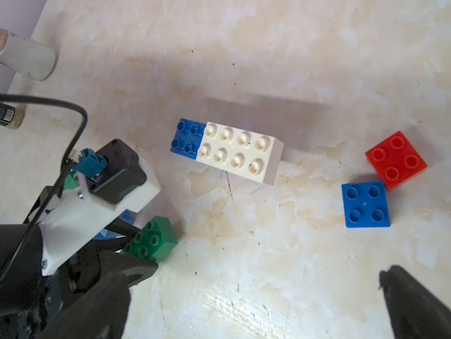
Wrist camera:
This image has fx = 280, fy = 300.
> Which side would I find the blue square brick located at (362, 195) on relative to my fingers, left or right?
Right
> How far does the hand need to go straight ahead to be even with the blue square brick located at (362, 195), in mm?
Around 115 mm
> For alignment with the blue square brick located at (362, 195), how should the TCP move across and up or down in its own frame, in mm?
83 mm right, 54 mm down
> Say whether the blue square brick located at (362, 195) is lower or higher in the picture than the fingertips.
Higher
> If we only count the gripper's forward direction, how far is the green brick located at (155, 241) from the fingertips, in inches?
Around 5.7 in
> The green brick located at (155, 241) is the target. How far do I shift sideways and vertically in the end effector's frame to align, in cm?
10.7 cm left, 13.6 cm down
